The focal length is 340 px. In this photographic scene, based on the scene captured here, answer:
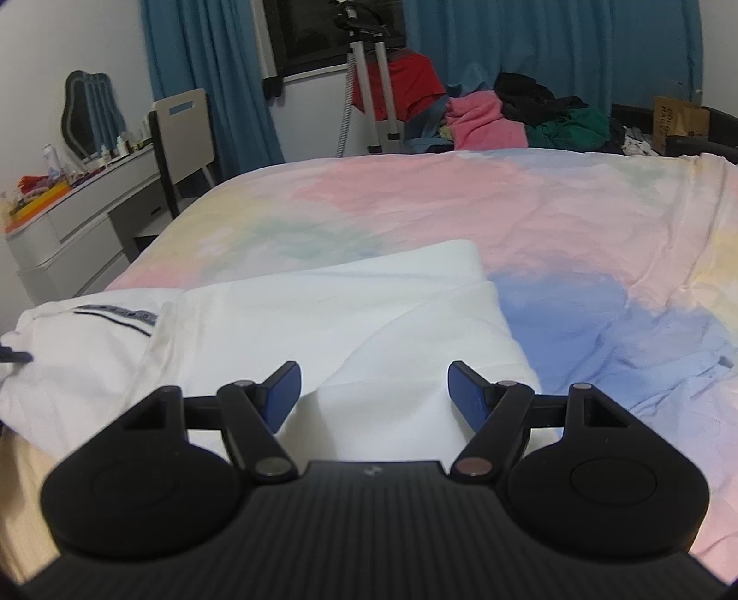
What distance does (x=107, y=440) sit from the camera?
0.172 feet

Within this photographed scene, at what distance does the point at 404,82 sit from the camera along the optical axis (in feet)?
3.683

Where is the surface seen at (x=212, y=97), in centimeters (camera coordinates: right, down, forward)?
(-85.8, -103.0, 144.7)

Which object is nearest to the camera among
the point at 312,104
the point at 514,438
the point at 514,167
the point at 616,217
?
the point at 514,438

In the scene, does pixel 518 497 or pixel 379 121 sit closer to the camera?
pixel 518 497

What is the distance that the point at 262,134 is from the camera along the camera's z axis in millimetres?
1510

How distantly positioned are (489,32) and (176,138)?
1295mm

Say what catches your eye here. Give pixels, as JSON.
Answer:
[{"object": "pastel bed sheet", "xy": [508, 217]}]

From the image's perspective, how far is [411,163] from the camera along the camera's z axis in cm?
58.9

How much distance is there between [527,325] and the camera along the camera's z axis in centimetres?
26.7

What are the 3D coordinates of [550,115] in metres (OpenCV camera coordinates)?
(0.699, -0.706, 1.106)

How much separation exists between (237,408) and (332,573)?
0.159 ft

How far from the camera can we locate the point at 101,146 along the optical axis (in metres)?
1.202

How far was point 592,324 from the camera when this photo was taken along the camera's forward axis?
251mm

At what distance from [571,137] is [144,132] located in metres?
2.091

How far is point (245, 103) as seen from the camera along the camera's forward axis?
4.658 ft

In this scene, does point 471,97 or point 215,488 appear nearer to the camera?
point 215,488

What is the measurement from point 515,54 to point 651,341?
1.389 meters
